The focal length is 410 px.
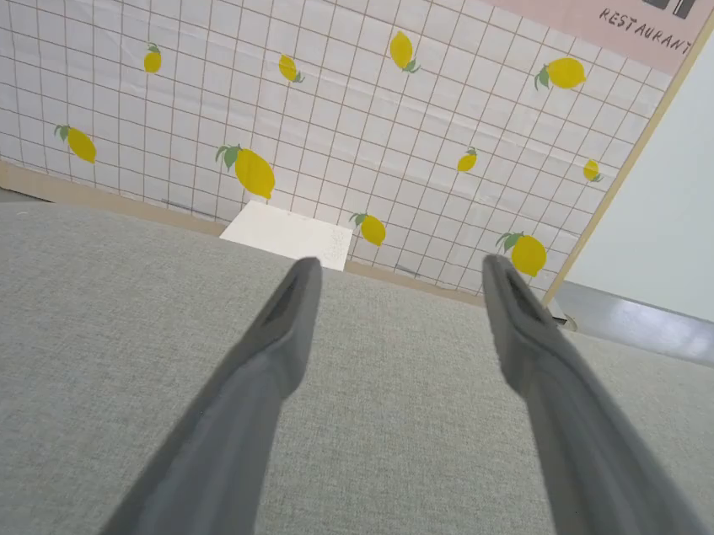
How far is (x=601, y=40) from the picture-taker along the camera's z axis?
2.107 feet

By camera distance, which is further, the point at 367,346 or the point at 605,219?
the point at 605,219

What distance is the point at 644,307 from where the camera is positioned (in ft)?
4.122

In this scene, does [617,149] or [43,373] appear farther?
[617,149]

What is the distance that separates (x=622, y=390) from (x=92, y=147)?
96.3cm

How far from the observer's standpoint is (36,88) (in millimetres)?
777

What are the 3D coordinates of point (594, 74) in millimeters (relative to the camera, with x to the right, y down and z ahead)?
(415, -338, 671)

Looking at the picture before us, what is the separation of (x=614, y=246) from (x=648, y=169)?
21.2cm

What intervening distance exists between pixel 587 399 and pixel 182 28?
0.829 metres

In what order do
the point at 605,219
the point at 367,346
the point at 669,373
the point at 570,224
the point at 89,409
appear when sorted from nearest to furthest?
1. the point at 89,409
2. the point at 367,346
3. the point at 669,373
4. the point at 570,224
5. the point at 605,219

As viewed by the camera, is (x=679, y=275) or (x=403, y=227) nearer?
(x=403, y=227)

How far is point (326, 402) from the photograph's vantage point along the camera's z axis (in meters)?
0.243

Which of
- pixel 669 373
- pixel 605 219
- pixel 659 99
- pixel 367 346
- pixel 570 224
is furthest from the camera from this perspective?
pixel 605 219

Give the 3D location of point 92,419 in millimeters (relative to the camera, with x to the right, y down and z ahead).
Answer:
(-124, 71, 203)

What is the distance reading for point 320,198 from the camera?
2.779 ft

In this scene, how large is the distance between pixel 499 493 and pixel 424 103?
2.161 ft

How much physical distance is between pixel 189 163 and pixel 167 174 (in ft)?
0.186

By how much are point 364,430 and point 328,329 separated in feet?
0.275

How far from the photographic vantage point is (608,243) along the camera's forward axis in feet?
3.359

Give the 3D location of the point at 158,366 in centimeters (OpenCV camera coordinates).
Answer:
(-10.8, 5.4, 23.6)

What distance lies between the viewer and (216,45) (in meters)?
0.706

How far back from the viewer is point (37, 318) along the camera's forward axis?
0.242m

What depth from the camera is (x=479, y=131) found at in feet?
2.436
